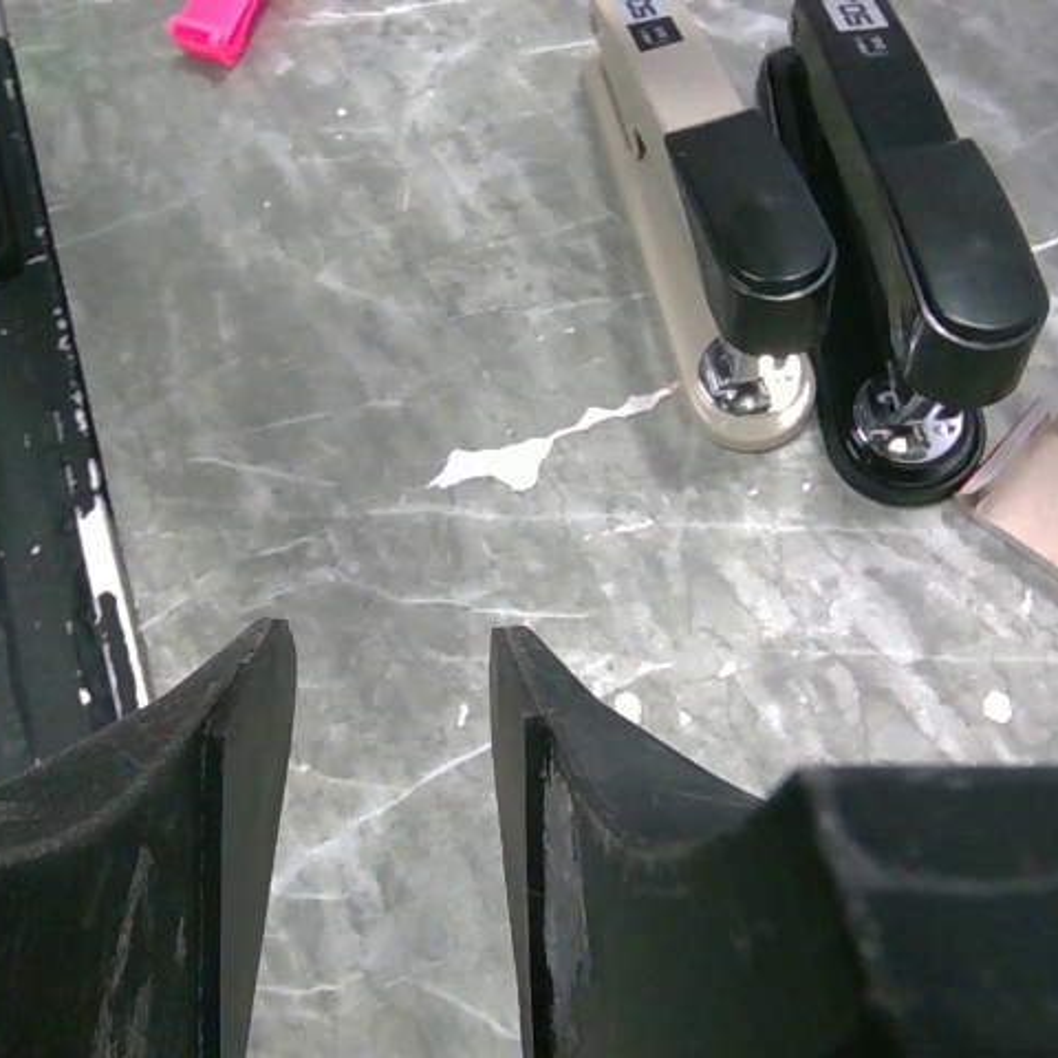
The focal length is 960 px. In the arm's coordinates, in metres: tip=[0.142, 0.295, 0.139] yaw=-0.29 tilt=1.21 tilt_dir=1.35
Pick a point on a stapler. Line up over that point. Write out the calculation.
Stapler: at (726, 221)
Spot straight below the gripper: (497, 738)
Offset right in the picture ≈ 0.067 m
Offset up in the picture ≈ 0.114 m
Picture right, in the arm's axes = (cos(yaw), sin(yaw)) = (cos(-0.29), sin(-0.29)) = (0.958, -0.286)
Picture up, in the arm's axes = (-sin(yaw), cos(yaw)) = (0.286, 0.958)
Move = offset right * picture right + offset up * picture up = 0.067 * (0.958, -0.286) + 0.114 * (0.286, 0.958) = (0.097, 0.090) m
Target = tip + move = (0.142, 0.295) + (0.097, 0.090) = (0.239, 0.385) m
Length of the move = sqrt(0.097^2 + 0.090^2) = 0.132 m
Lined up to begin with (within 0.02 m)? 0.132 >= 0.02, so no
